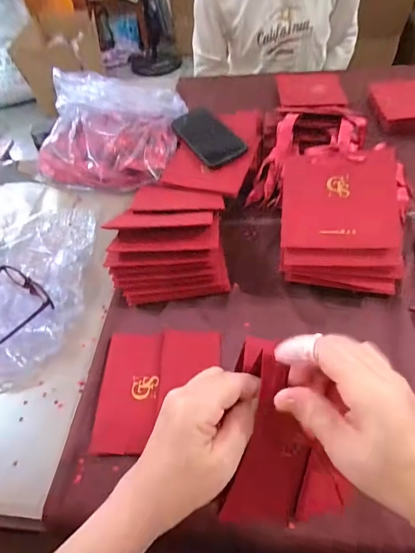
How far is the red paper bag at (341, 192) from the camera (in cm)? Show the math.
Endpoints: (281, 204), (399, 204)
Physical span ≈ 15.3 cm
Span in pixels = 399 − 281 = 118 px
Focal length ≈ 350 px
Distance = focal length × physical span ÷ span in pixels = 350 × 15.3 ÷ 118 = 45.4 cm
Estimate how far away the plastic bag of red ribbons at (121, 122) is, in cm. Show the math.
Endpoints: (53, 125), (176, 146)
Physical span ≈ 24.1 cm
Span in pixels = √((176 − 53)² + (146 − 125)²) = 125 px
Distance = focal length × physical span ÷ span in pixels = 350 × 24.1 ÷ 125 = 67.5 cm
